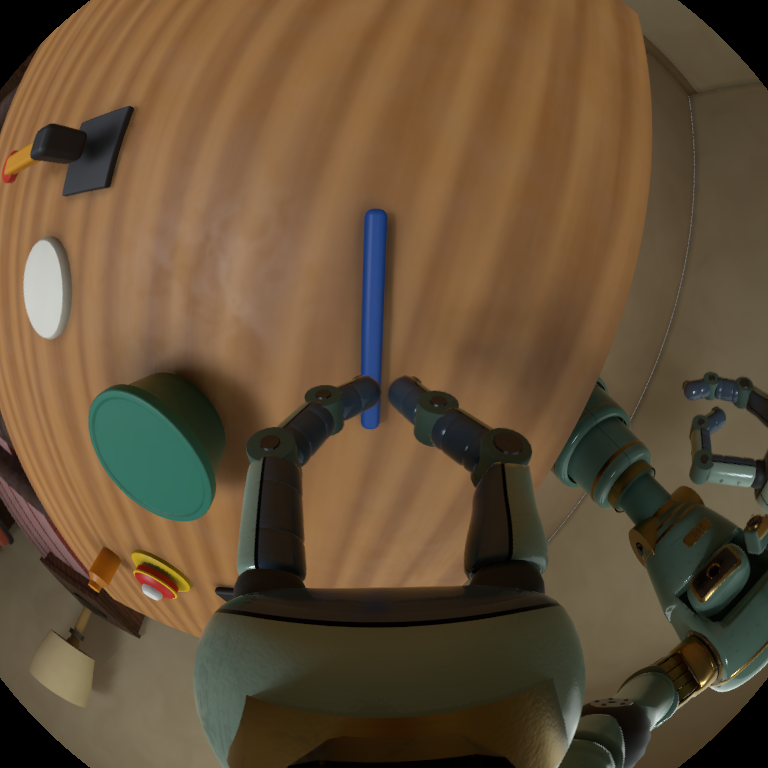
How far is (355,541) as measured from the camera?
0.263m

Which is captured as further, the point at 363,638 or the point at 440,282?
the point at 440,282

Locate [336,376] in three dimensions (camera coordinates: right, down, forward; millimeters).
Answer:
(-31, -5, 190)

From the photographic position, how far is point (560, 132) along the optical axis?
12.5 cm

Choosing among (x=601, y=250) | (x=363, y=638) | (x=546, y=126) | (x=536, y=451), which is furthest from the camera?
(x=536, y=451)

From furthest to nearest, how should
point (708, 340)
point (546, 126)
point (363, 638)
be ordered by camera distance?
point (708, 340) → point (546, 126) → point (363, 638)

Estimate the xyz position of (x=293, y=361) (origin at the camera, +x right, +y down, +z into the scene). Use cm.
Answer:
(-5.9, -1.5, 18.4)

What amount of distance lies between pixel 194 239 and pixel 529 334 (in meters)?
0.236

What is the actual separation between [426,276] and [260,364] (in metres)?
0.121

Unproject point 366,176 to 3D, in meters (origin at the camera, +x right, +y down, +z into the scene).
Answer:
(-0.010, -0.121, 0.140)

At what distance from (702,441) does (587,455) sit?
52.6 centimetres

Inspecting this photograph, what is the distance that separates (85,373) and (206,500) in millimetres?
182

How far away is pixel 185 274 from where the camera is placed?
0.152 metres

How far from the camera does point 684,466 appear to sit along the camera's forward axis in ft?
2.876

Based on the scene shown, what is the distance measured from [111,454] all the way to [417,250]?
10.17 inches

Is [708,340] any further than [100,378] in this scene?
Yes

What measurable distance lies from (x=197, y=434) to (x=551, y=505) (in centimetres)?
197.4

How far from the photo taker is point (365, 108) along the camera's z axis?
0.393 feet

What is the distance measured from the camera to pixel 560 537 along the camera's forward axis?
5.355 feet

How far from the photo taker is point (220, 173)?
5.06 inches

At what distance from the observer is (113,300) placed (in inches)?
5.91

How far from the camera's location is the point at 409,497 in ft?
0.788

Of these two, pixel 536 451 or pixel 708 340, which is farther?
pixel 708 340
